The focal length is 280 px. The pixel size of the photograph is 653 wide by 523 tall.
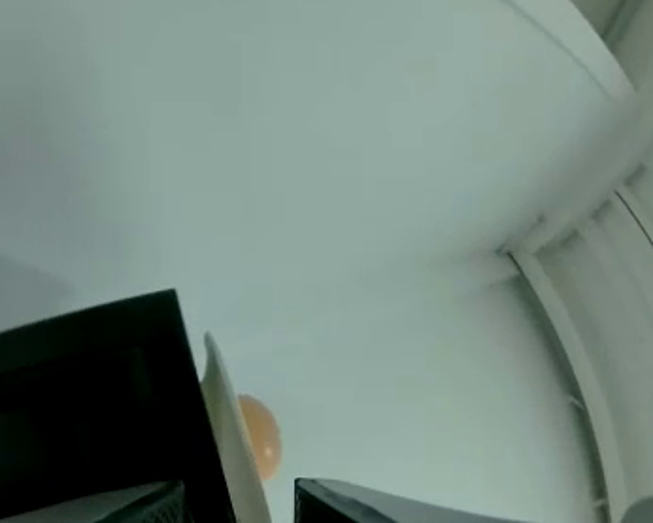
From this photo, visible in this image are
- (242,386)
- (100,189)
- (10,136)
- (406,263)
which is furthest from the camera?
(406,263)

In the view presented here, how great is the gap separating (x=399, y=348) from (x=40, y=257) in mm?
1153

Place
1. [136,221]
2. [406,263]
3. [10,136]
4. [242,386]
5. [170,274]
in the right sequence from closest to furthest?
[10,136]
[136,221]
[170,274]
[242,386]
[406,263]

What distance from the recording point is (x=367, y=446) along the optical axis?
0.84 meters

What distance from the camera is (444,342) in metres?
1.19

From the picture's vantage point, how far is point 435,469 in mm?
869

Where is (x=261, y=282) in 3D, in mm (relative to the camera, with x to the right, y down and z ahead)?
(-200, 61, 879)

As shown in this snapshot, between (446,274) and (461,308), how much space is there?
0.555 ft

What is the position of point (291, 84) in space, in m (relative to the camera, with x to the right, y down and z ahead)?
(-0.044, -0.300, 0.469)

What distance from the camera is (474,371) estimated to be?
3.834ft

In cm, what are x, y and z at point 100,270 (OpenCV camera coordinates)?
(-49.7, -0.6, 51.7)

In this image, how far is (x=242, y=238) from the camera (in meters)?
0.69

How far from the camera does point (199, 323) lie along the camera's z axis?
33.19 inches

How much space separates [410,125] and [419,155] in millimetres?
110

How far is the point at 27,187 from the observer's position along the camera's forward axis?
1.026 feet

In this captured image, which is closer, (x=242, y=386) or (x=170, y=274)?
(x=170, y=274)

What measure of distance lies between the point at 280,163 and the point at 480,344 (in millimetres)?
1181

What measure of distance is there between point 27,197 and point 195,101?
1.057 feet

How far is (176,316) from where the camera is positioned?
4.00 inches

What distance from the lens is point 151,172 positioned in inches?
17.67

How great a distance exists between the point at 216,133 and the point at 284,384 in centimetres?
74.1

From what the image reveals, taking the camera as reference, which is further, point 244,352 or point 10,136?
point 244,352

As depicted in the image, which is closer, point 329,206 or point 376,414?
point 329,206
